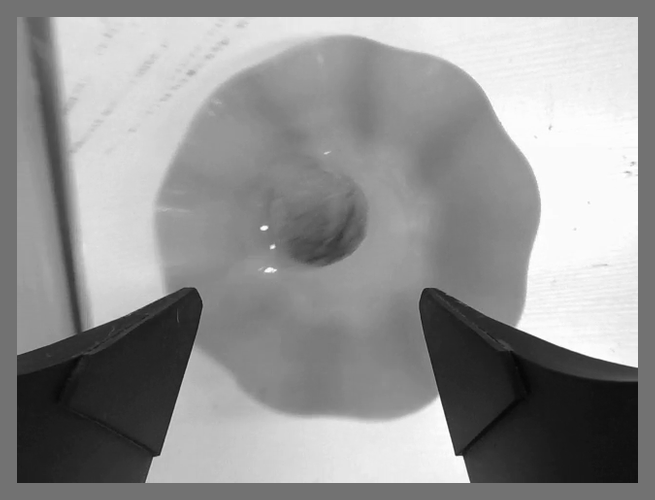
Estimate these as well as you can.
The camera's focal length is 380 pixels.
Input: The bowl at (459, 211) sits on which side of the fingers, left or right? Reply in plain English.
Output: Going by the photo, right.
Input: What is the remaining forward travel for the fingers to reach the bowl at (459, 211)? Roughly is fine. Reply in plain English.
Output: 11 centimetres or so.
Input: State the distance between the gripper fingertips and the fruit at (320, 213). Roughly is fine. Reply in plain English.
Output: Around 9 centimetres, I'd say.
